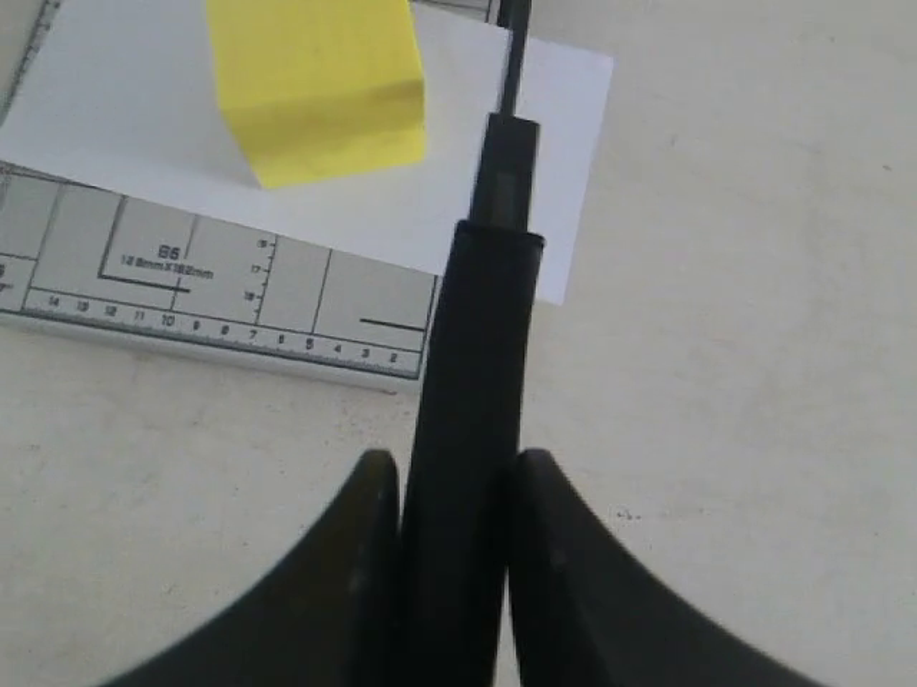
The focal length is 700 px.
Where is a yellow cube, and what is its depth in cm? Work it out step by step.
Pixel: (320, 78)
Opposite edges: (218, 96), (422, 71)
Size in the image = √((422 - 218)² + (96 - 71)²) = 206 px
Actual size ≈ 6.0 cm
Distance = focal length · actual size / size in the image = 700 · 6.0 / 206 = 20.4 cm
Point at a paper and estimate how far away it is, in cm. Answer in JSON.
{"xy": [116, 113], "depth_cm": 26.6}
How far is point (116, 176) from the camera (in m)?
0.261
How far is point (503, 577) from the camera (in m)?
0.104
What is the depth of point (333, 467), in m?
0.277
